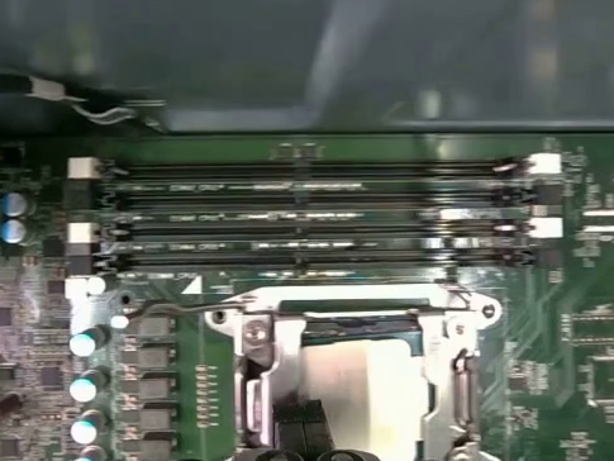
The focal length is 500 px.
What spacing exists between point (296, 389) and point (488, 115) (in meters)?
0.108

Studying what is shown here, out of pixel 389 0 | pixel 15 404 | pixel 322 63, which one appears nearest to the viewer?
pixel 389 0

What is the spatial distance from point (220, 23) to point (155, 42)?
0.017 m

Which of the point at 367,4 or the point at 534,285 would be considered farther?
the point at 534,285

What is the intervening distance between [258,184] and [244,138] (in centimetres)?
1.7

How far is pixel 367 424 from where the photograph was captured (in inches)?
6.67

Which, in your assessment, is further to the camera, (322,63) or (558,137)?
(558,137)

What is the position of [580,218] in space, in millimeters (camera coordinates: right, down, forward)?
(97, -4, 186)

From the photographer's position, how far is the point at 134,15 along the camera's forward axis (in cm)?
8.8

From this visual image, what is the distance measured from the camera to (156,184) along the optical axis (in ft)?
0.552

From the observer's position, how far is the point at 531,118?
171 mm

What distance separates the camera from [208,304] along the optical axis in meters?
0.171

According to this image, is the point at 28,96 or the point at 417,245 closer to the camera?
the point at 28,96

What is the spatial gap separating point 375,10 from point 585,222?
13.6cm

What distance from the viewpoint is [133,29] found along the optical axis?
0.094m

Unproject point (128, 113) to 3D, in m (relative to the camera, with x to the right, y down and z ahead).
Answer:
(-0.055, -0.036, 0.150)

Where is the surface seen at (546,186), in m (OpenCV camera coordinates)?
(0.077, -0.014, 0.167)

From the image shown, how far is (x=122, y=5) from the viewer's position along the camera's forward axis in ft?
0.277

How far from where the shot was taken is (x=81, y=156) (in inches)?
6.57

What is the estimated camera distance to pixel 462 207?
17.9 cm

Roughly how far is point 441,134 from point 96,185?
118mm

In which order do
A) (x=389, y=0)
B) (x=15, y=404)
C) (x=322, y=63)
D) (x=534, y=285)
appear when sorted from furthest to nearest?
(x=534, y=285), (x=15, y=404), (x=322, y=63), (x=389, y=0)

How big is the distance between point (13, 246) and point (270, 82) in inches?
4.22
